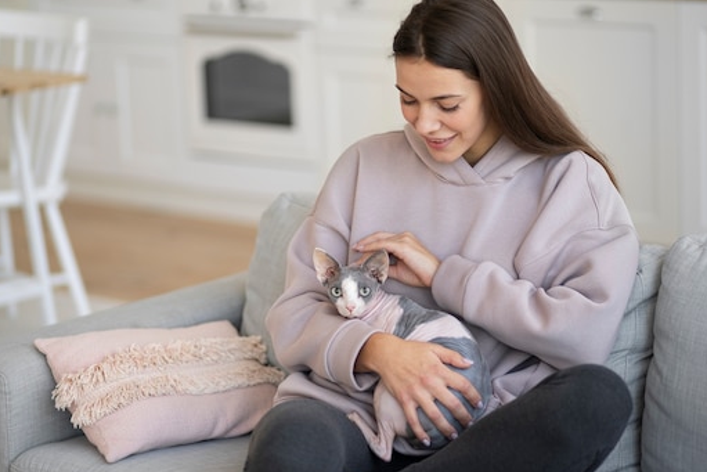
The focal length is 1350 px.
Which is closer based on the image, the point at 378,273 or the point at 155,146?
the point at 378,273

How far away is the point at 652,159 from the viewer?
4226 mm

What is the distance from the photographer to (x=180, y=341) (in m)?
2.27

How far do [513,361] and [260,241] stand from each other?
25.4 inches

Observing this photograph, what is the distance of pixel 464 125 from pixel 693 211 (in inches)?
91.2

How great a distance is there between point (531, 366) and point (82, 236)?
3447mm

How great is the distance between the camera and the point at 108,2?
17.8ft

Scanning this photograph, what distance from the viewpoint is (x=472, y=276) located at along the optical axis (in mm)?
1987

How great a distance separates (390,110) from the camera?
472 cm

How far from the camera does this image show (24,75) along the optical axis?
373 centimetres

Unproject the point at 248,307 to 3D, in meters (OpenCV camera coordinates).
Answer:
(-0.19, 0.13, 2.44)

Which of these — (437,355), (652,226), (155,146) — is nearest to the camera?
(437,355)

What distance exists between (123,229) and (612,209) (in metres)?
3.54

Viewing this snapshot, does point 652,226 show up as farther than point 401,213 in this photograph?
Yes

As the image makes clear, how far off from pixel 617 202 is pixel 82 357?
0.89m

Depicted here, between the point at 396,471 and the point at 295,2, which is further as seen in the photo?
the point at 295,2

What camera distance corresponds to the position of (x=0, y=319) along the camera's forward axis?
4156 mm

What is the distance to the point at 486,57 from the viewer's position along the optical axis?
1.99 m

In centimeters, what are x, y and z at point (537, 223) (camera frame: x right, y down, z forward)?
(27, -2, 200)

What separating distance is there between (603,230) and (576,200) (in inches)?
2.4

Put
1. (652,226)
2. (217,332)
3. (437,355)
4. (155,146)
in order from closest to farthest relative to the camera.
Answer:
(437,355) < (217,332) < (652,226) < (155,146)

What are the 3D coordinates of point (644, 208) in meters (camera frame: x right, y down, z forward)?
(0.92, -0.09, 4.28)

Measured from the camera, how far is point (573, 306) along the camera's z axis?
6.21ft
